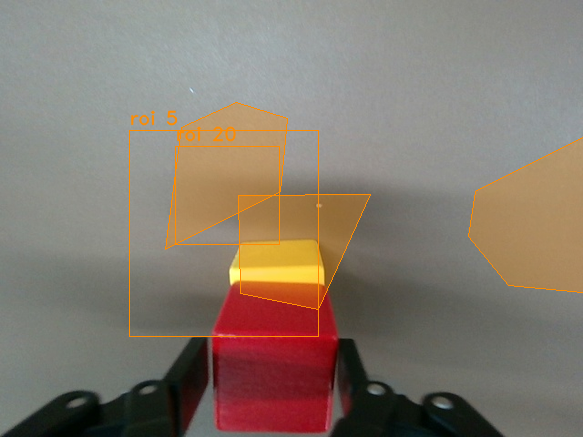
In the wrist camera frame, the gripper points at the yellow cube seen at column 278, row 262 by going up.
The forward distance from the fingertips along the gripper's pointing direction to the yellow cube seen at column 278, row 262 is 0.027 meters.
